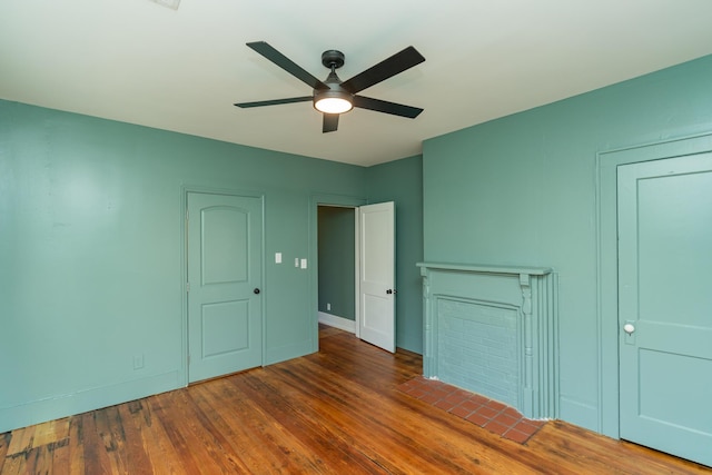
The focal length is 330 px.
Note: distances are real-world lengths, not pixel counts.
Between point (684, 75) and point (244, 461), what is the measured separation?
4092 mm

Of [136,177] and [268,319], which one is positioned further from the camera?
[268,319]

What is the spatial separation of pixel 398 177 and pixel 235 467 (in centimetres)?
382

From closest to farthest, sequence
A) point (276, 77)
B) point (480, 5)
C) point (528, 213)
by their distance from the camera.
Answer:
1. point (480, 5)
2. point (276, 77)
3. point (528, 213)

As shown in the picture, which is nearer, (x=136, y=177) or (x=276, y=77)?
(x=276, y=77)

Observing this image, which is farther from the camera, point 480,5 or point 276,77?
point 276,77

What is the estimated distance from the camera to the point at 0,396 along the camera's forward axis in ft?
8.84

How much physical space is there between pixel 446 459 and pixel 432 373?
136 centimetres

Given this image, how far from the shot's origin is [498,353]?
314 centimetres

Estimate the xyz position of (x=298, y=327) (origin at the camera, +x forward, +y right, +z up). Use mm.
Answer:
(4480, -778, -1224)

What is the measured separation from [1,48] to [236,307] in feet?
9.42

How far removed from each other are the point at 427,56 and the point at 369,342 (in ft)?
12.9

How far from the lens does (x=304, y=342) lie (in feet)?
14.8

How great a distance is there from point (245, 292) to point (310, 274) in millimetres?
952

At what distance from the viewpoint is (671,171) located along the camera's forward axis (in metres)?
2.33

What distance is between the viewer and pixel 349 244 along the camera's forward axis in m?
5.59

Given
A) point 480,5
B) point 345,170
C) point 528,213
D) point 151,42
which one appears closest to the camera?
point 480,5

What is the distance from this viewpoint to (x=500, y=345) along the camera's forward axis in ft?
10.3

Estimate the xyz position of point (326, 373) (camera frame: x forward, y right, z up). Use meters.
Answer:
(3.89, -0.35, -1.60)

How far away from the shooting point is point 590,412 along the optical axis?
267 centimetres

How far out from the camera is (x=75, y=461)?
2365 mm

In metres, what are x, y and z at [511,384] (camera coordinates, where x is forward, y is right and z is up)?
(3.05, 1.43, -1.36)

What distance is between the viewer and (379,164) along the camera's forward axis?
5.05m
